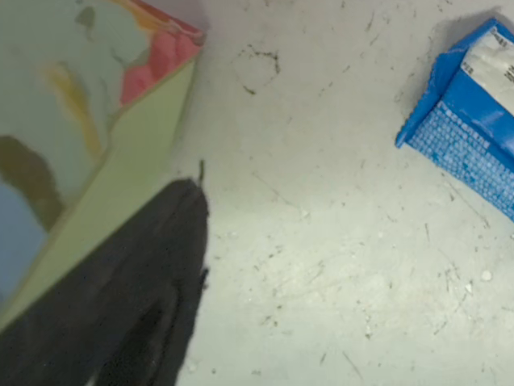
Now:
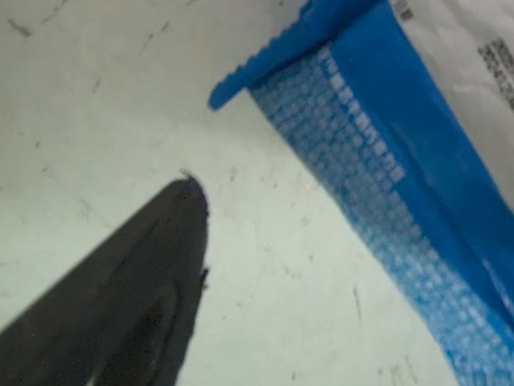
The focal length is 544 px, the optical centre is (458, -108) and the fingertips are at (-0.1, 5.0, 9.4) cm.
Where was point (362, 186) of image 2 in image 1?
[473, 157]
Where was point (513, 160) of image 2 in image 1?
out of view
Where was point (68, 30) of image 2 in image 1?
[276, 89]
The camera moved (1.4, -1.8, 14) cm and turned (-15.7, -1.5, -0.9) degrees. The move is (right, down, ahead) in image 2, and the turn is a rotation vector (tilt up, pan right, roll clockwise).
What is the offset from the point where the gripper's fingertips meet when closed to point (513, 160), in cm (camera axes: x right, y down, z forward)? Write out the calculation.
In image 1: out of view, so can't triangulate
Depth ≈ 9.3 cm
Right of the camera ≈ 0.9 cm
Down from the camera ≈ 4.3 cm
Offset = (right, down, depth) - fingertips = (0.9, 4.3, 9.3) - (-0.1, 5.0, 9.4) = (1.0, -0.7, -0.1) cm
Between the fingers? yes
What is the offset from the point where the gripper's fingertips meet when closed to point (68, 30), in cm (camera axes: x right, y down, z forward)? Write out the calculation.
In image 1: (276, 89)
Lens distortion: small
With the camera's turn undone = (276, 89) rotated by (15.7, 1.5, 0.9) degrees = (300, -71)
Disparity in x = 300 - 68 = 232 px
Pixels from centre = 300 - 458 = -158 px
Depth = (focal length × move right - pixels from centre × move ahead) / disparity = (544 × 1.4 - (-158) × 14) / 232 = (761.6 - (-2212)) / 232 = 2973.6 / 232 = 12.8 cm
Right of the camera = (x - centre x) × depth / focal length = (68 - 458) × 12.8 / 544 = -9.2 cm
Down from the camera = (y - centre y) × depth / focal length = (30 - (-108)) × 12.8 / 544 = 3.2 cm
Offset = (right, down, depth) - fingertips = (-9.2, 3.2, 12.8) - (-0.1, 5.0, 9.4) = (-9.1, -1.8, 3.4) cm
Between the fingers? no
